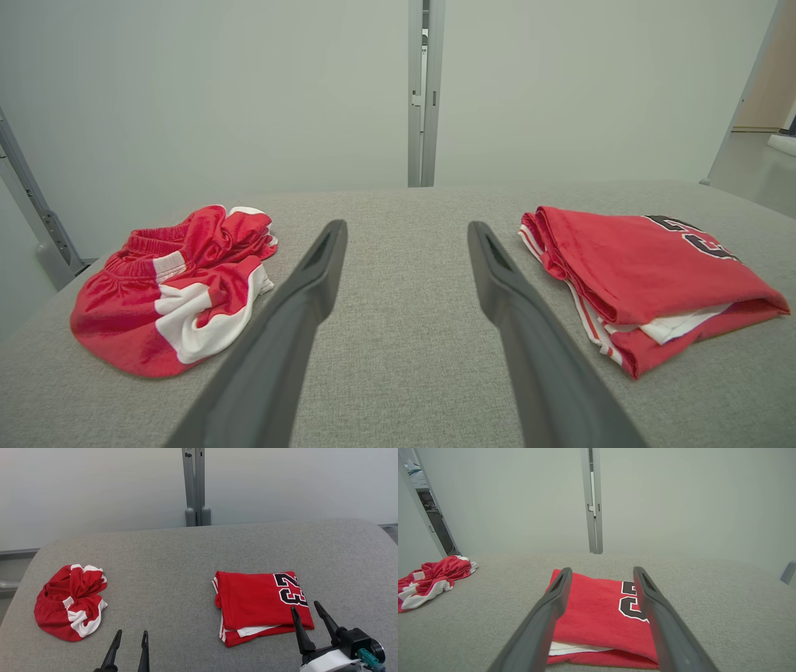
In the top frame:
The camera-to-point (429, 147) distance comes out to 830 mm.
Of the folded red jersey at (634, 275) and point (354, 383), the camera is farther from the folded red jersey at (634, 275).
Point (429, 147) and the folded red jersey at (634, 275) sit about 619 mm from each other.
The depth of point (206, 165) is 790 mm.
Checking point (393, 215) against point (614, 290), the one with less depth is point (614, 290).
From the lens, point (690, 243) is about 300 mm away.
